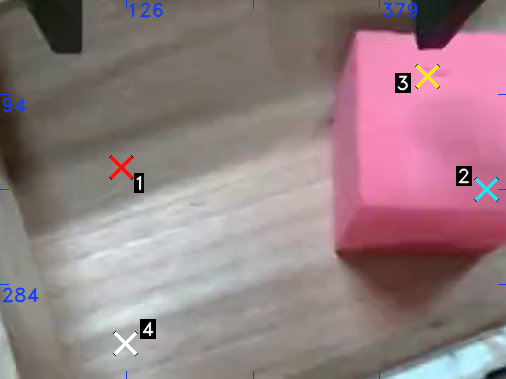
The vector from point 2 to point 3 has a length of 3.9 cm.
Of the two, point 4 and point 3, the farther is point 4.
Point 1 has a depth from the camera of 23.6 cm.
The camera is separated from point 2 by 16.7 cm.
